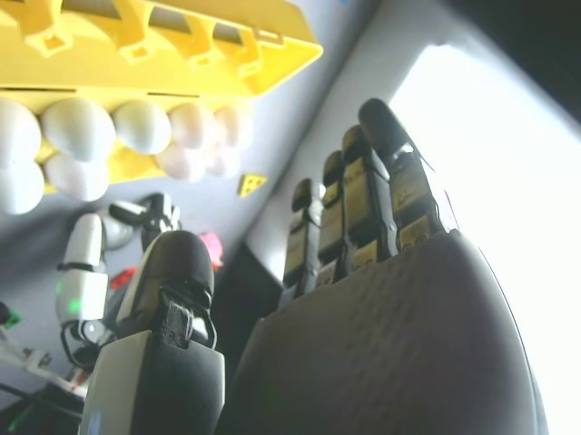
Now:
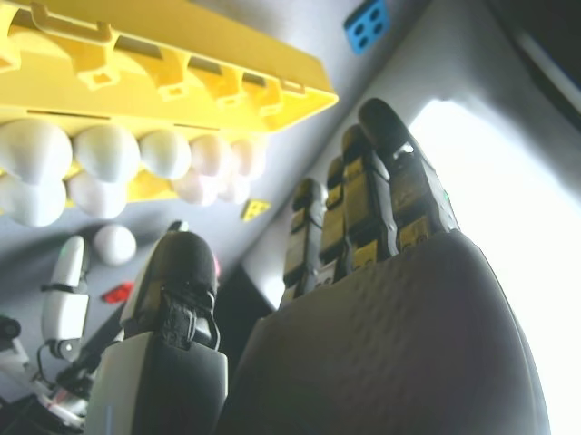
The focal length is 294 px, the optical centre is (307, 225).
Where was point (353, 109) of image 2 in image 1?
[345, 67]
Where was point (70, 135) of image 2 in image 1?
[35, 112]
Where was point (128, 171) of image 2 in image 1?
[104, 148]
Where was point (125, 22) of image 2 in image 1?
out of view
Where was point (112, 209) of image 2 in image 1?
[94, 191]
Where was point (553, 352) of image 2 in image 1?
[565, 303]
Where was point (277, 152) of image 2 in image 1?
[266, 120]
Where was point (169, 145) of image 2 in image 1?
[144, 116]
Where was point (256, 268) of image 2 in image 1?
[260, 245]
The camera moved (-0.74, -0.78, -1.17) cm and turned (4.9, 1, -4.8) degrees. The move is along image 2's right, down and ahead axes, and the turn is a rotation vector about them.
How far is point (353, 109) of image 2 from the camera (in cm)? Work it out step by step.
In image 1: (345, 67)
Lens distortion: small
With the camera's turn undone = (345, 67) rotated by (-4.9, -1, 4.8) degrees = (350, 102)
Disparity in y = 102 - 109 = -7 px, too small to triangulate
Depth ≈ 42.2 cm
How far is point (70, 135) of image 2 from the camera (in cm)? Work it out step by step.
In image 1: (35, 112)
Lens distortion: too large to triangulate
Depth ≈ 18.5 cm
